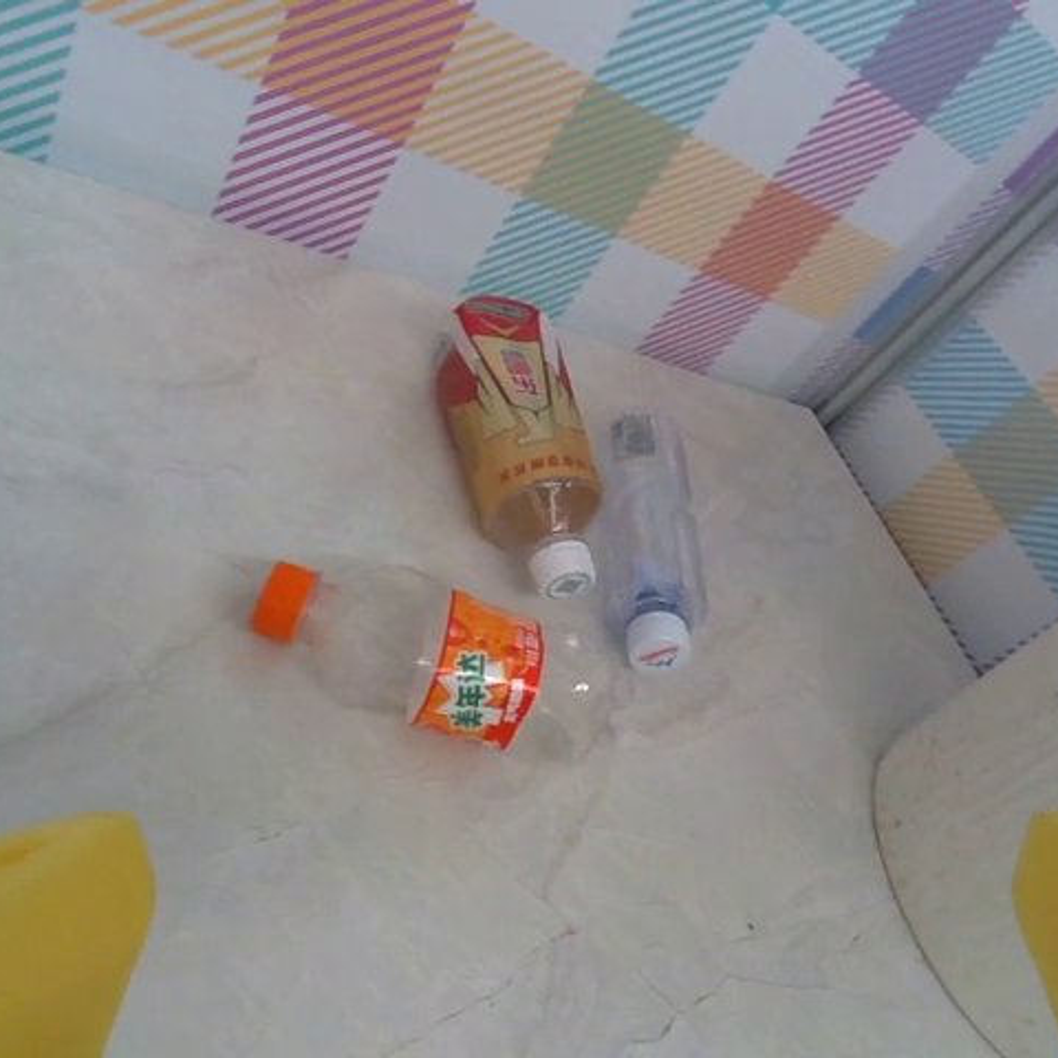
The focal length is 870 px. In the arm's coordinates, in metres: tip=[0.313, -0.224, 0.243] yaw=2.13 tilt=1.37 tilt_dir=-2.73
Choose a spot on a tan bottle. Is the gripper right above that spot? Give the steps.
Tan bottle: at (519, 437)
Going straight down, the gripper lands: below the image
Offset right in the image: about 0.068 m
Offset up in the image: about 0.320 m
Image right, in the arm's axes = (cos(yaw), sin(yaw)) = (cos(2.13), sin(2.13)) = (-0.531, 0.848)
Image up, in the arm's axes = (-sin(yaw), cos(yaw)) = (-0.848, -0.531)
Move = offset right * image right + offset up * image up = 0.068 * (-0.531, 0.848) + 0.320 * (-0.848, -0.531) = (-0.307, -0.112) m
Target = tip + move = (0.313, -0.224) + (-0.307, -0.112) = (0.006, -0.336) m
Distance to move = sqrt((-0.307)^2 + (-0.112)^2) = 0.327 m
Lined up (within 0.02 m)? 0.327 >= 0.02, so no
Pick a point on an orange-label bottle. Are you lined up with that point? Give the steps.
Orange-label bottle: at (461, 675)
Going straight down, the gripper lands: below the image
Offset right in the image: about 0.059 m
Offset up in the image: about 0.170 m
Image right, in the arm's axes = (cos(yaw), sin(yaw)) = (cos(2.13), sin(2.13)) = (-0.531, 0.848)
Image up, in the arm's axes = (-sin(yaw), cos(yaw)) = (-0.848, -0.531)
Move = offset right * image right + offset up * image up = 0.059 * (-0.531, 0.848) + 0.170 * (-0.848, -0.531) = (-0.175, -0.040) m
Target = tip + move = (0.313, -0.224) + (-0.175, -0.040) = (0.138, -0.264) m
Distance to move = sqrt((-0.175)^2 + (-0.040)^2) = 0.180 m
Lined up (within 0.02 m)? 0.180 >= 0.02, so no
